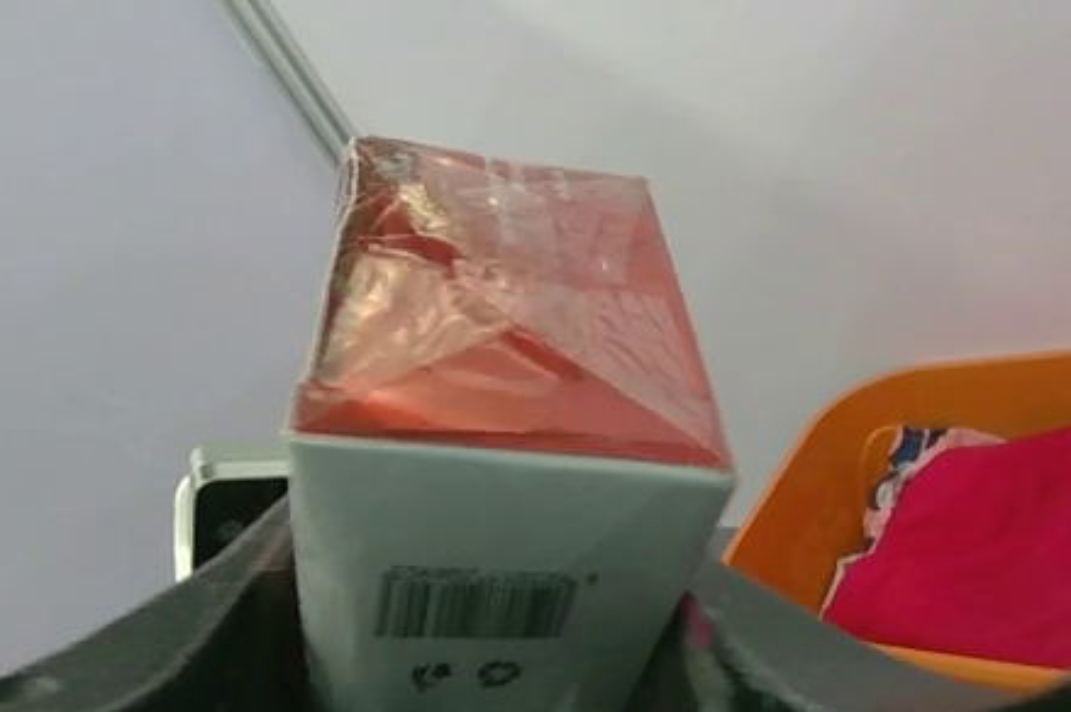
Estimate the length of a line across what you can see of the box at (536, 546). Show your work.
Real span ~ 3.9 cm
Edge pixels: (293, 546), (708, 546)
Span in the image = 708 - 293 = 415 px
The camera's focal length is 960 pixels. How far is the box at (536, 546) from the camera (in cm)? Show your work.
Depth = focal length * real span / span in the image = 960 * 3.9 / 415 = 9.0 cm
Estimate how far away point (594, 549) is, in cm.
8.8
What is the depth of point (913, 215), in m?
0.66
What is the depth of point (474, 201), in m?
0.11
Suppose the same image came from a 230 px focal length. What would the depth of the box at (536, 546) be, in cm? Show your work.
Depth = focal length * real span / span in the image = 230 * 3.9 / 415 = 2.2 cm
